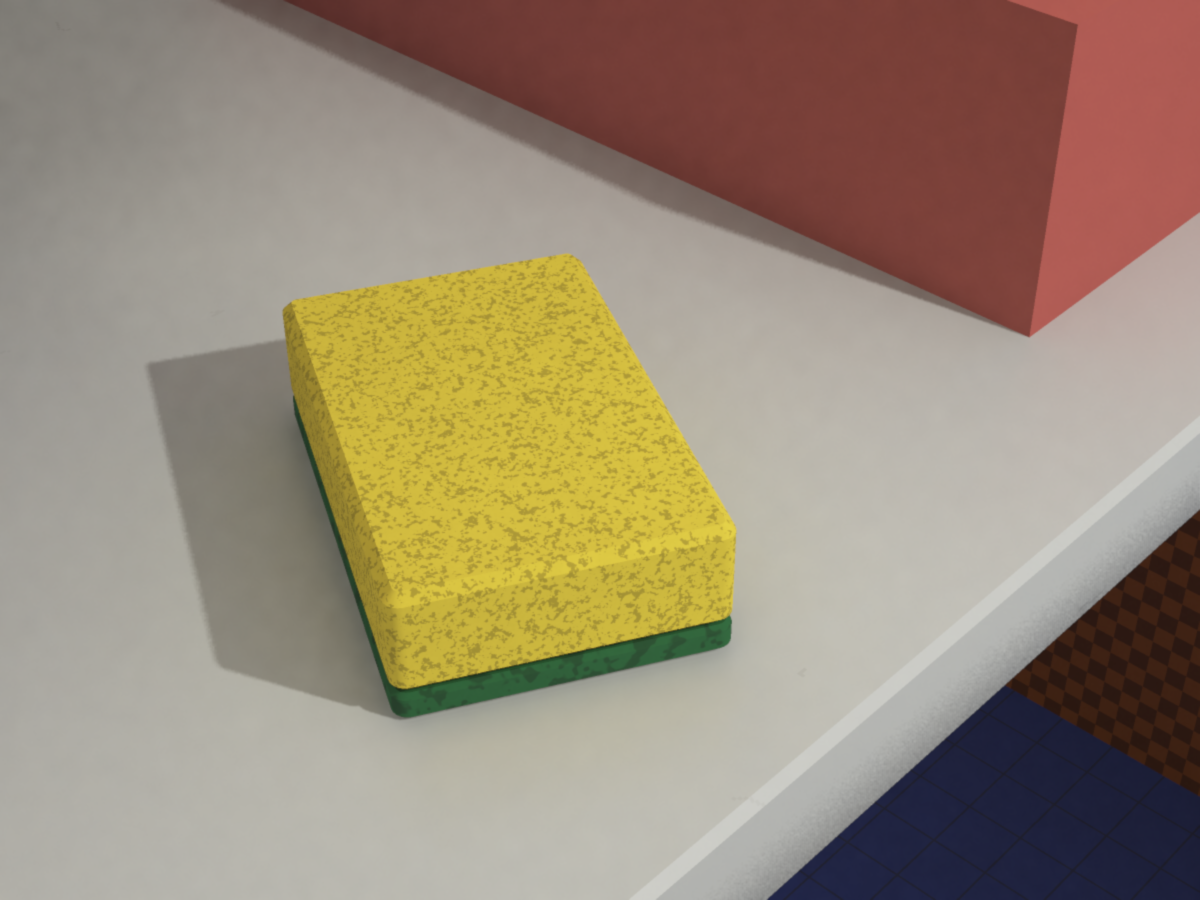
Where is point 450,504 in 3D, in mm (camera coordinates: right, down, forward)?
(-26, 10, 346)

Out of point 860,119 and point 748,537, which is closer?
point 748,537

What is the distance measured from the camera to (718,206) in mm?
483

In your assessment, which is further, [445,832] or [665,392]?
[665,392]

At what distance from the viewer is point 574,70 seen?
0.502 meters

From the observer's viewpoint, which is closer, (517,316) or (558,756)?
(558,756)

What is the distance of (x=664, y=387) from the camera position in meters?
0.422

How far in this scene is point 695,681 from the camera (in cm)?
35.1

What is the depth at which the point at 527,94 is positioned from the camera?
520mm

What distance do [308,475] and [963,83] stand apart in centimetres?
16.0

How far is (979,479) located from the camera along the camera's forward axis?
397 mm

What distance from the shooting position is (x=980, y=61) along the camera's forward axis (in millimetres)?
412

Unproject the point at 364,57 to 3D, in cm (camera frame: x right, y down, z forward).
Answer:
(-6.6, -10.9, 54.8)

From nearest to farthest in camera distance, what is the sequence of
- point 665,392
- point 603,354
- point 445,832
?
point 445,832 < point 603,354 < point 665,392

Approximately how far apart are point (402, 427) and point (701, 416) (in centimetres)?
7.7

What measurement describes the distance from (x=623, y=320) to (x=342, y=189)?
91 millimetres

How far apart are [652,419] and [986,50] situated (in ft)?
0.374

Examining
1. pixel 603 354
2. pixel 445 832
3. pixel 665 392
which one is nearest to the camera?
pixel 445 832

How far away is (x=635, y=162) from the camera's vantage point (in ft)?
1.642

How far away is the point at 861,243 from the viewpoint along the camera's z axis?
460 millimetres

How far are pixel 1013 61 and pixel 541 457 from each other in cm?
13.5

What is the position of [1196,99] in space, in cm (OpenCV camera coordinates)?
(13.6, -8.0, 45.0)

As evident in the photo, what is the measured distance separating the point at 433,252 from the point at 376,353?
88mm
